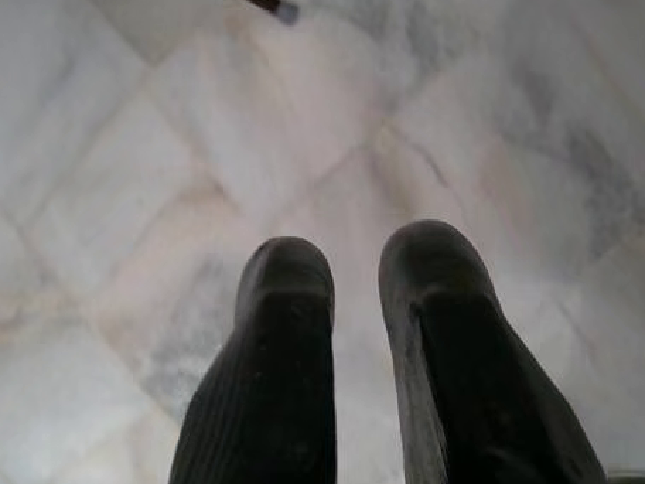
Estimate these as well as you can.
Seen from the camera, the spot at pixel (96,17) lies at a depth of 83.5 cm.
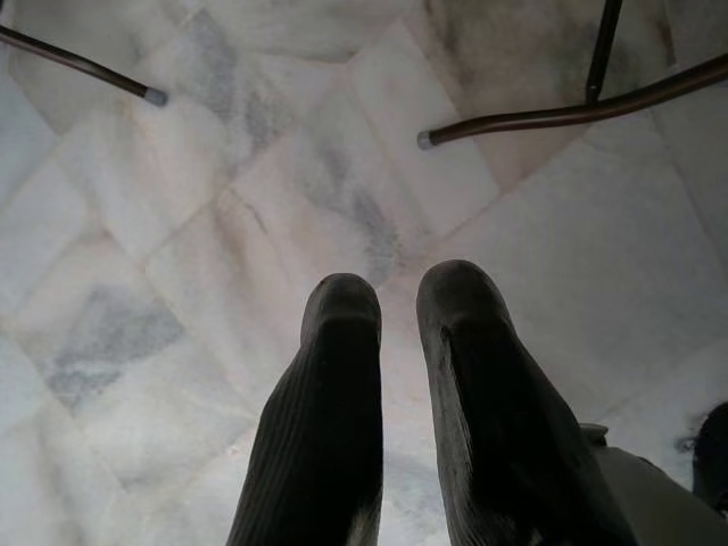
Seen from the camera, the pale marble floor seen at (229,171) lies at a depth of 77.2 cm.
